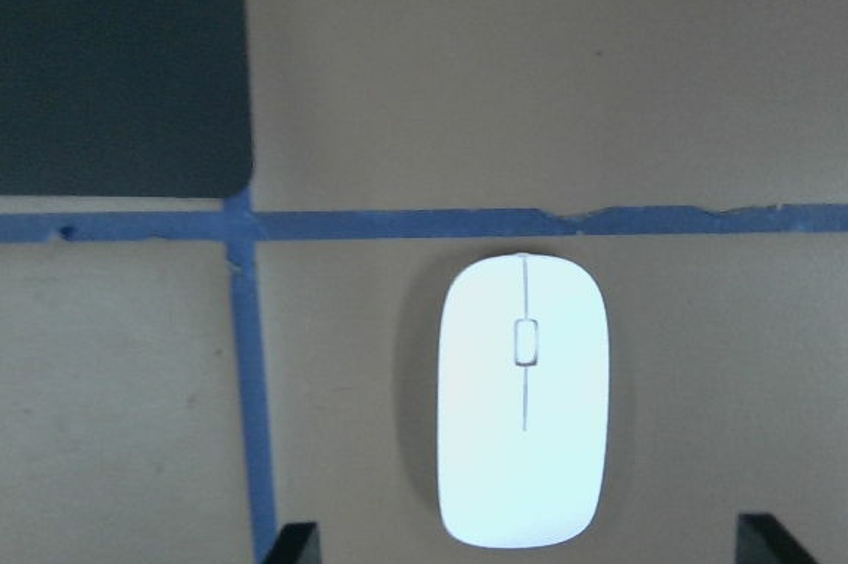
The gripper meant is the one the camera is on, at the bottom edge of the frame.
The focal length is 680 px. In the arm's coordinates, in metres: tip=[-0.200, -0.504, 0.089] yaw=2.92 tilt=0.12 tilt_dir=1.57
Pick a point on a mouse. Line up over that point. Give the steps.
Mouse: pixel (523, 422)
Spot straight below the gripper: (504, 421)
Error right in the picture ≈ 0.006 m
Error up in the picture ≈ -0.001 m
Picture right, in the arm's axes = (cos(yaw), sin(yaw)) = (cos(2.92), sin(2.92)) = (-0.976, 0.220)
Picture up, in the arm's axes = (-sin(yaw), cos(yaw)) = (-0.220, -0.976)
Move = error right * picture right + error up * picture up = 0.006 * (-0.976, 0.220) + (-0.001) * (-0.220, -0.976) = (-0.006, 0.002) m
Goal = tip + move = (-0.200, -0.504) + (-0.006, 0.002) = (-0.206, -0.502) m
Distance to move = sqrt((-0.006)^2 + 0.002^2) = 0.006 m
Lined up before the move (within 0.02 m)? 0.006 < 0.02, so yes
